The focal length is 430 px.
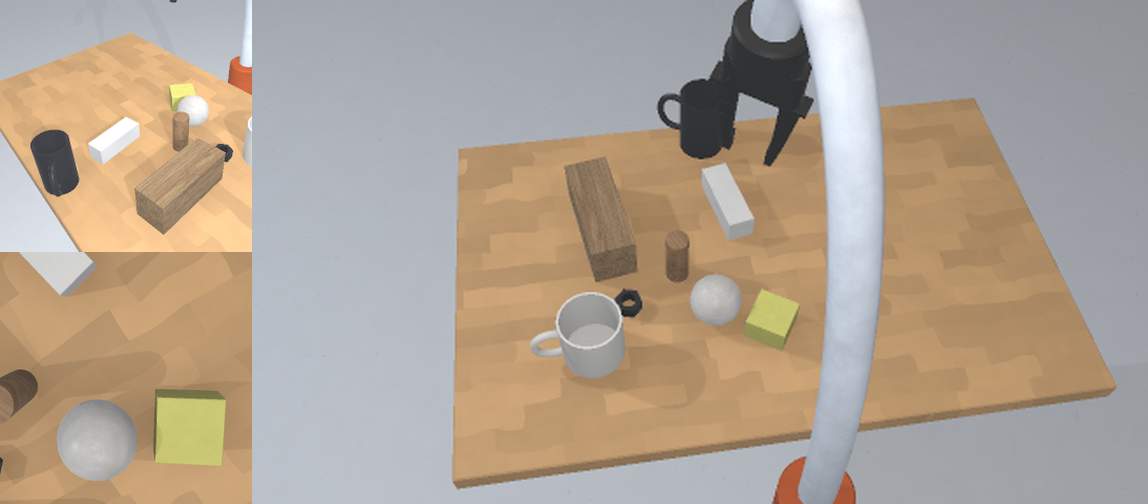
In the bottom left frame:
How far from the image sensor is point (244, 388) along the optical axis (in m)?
0.378

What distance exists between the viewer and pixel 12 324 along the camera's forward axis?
373 mm

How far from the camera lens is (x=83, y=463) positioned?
1.063ft

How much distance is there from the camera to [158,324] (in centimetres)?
37.1

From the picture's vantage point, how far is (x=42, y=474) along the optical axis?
1.292ft

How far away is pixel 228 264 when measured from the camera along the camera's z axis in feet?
1.187

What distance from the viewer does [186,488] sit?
0.393m
